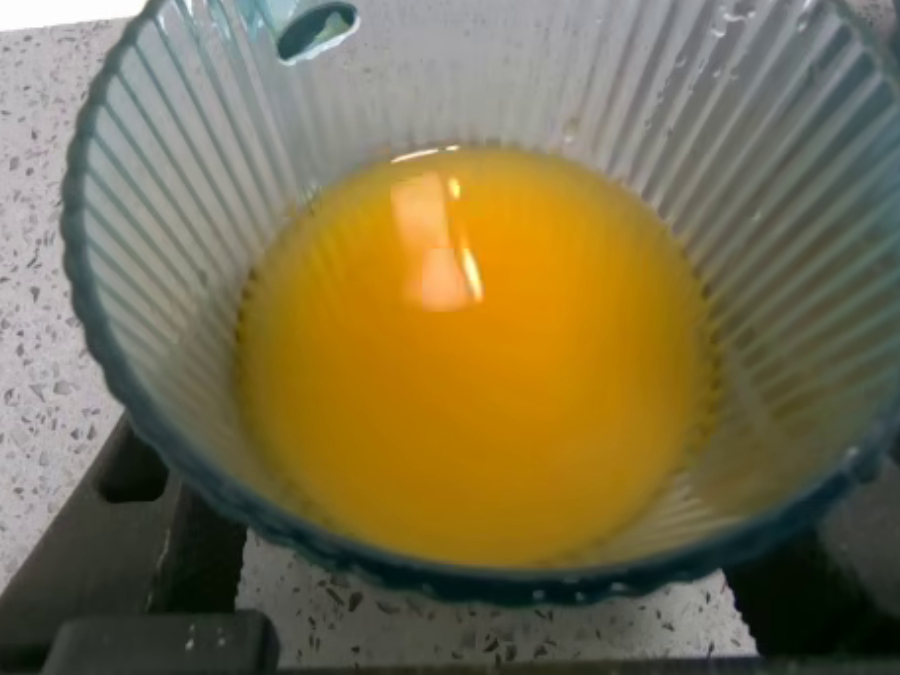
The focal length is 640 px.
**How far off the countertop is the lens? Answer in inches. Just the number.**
6.0

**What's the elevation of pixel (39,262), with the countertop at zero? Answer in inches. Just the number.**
0.0

